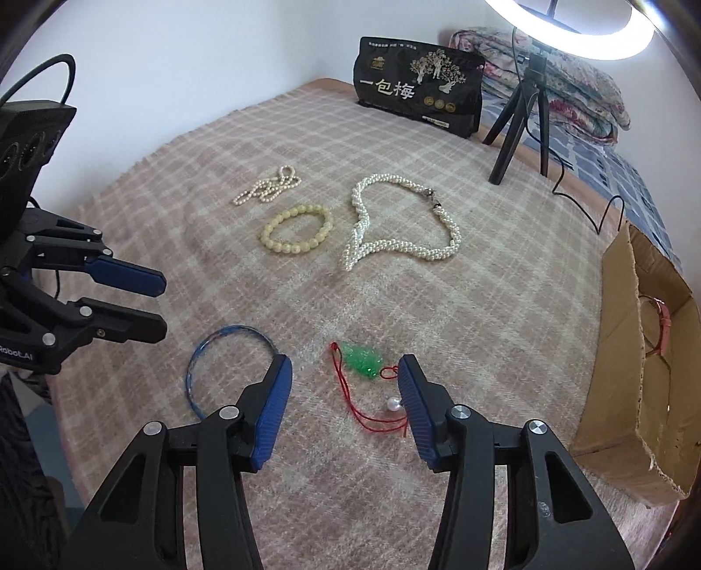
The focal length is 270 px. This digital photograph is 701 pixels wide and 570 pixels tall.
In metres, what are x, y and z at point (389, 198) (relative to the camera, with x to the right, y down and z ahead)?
(0.043, -0.089, 0.247)

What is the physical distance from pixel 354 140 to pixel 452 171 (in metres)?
0.136

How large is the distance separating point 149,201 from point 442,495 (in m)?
0.409

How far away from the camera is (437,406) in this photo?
0.079m

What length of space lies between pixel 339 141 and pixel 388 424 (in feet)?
1.088

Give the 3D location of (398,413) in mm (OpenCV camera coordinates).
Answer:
(30, 69, 139)

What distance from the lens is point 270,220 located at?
230 mm

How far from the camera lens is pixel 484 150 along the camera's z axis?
33.1 cm

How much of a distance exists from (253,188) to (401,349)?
0.215 metres

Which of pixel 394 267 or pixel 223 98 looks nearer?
pixel 394 267

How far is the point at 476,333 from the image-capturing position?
0.165m

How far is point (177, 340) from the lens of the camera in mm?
165

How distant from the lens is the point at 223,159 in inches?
11.82

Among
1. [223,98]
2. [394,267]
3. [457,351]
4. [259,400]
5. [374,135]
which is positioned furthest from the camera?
[223,98]

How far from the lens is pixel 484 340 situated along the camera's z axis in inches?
6.35

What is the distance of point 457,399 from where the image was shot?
0.140 meters

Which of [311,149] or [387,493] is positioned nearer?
[387,493]

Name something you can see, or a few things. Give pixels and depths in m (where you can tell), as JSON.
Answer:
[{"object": "red-strapped watch", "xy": [662, 325]}, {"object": "black printed bag", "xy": [416, 88], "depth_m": 0.341}, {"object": "green pendant", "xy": [362, 360], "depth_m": 0.156}, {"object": "ring-light tripod", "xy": [522, 119]}, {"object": "cardboard box", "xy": [614, 373]}]
